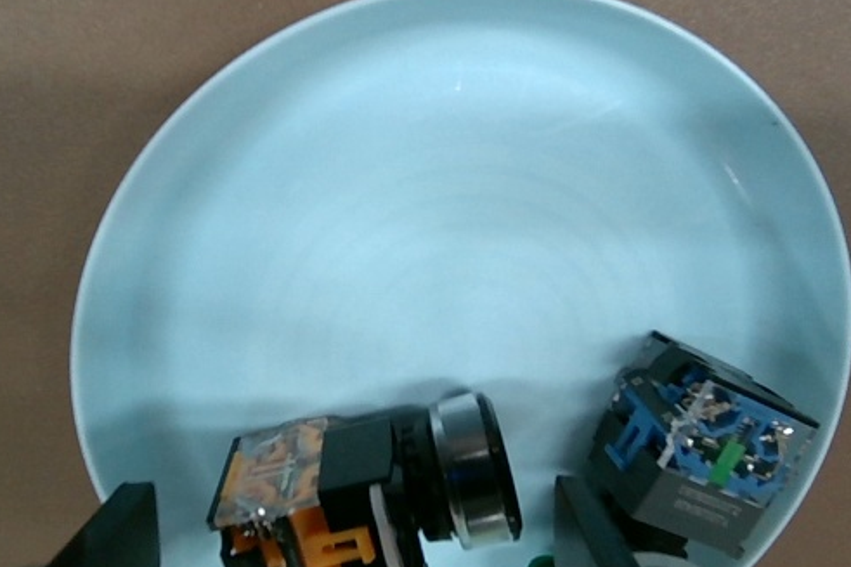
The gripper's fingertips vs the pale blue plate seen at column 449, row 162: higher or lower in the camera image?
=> lower
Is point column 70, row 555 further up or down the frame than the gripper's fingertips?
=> down
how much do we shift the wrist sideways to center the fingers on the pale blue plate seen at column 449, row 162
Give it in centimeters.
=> right 2 cm
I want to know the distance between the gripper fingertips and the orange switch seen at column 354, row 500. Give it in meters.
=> 0.02 m
